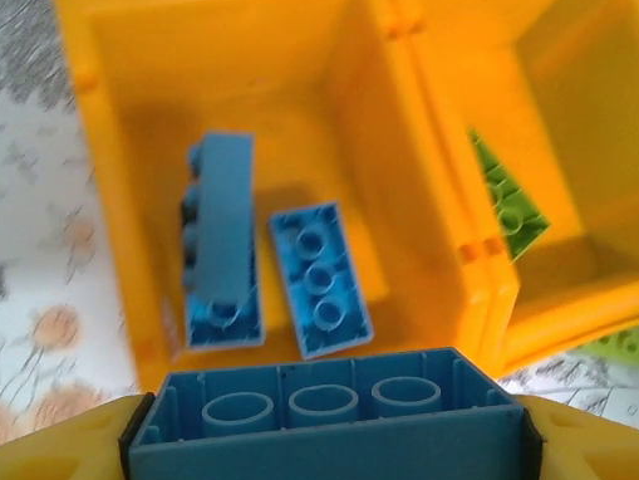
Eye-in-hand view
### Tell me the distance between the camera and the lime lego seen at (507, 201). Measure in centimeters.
~24 cm

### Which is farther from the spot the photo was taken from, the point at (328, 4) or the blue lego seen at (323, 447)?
the point at (328, 4)

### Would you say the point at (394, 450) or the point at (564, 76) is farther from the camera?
the point at (564, 76)

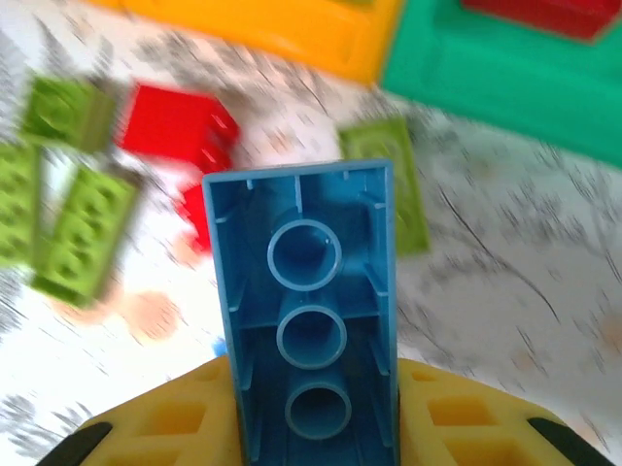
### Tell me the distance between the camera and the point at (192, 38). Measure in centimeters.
~20 cm

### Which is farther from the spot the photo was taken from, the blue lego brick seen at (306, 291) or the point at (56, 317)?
the point at (56, 317)

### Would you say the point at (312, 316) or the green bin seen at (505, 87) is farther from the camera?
the green bin seen at (505, 87)

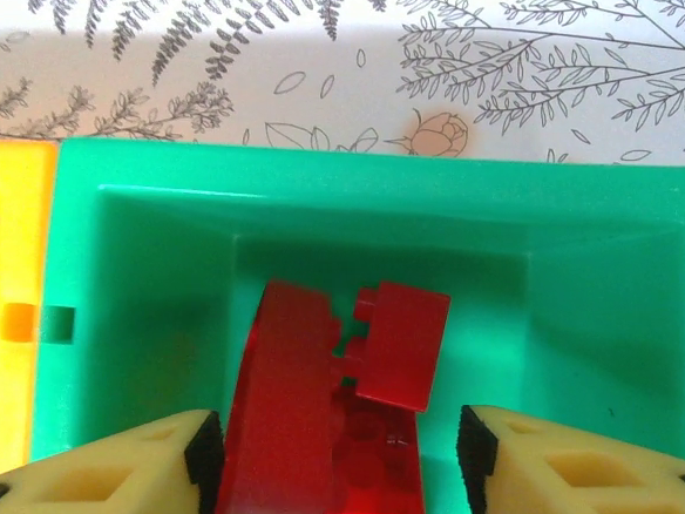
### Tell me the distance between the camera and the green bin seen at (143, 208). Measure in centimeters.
~10 cm

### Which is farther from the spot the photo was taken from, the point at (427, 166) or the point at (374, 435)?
the point at (374, 435)

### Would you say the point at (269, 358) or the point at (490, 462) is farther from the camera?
the point at (269, 358)

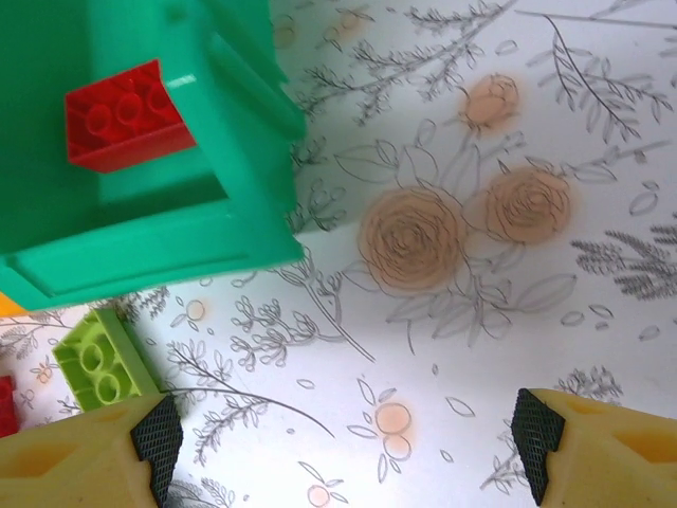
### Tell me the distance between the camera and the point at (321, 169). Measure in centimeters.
~17 cm

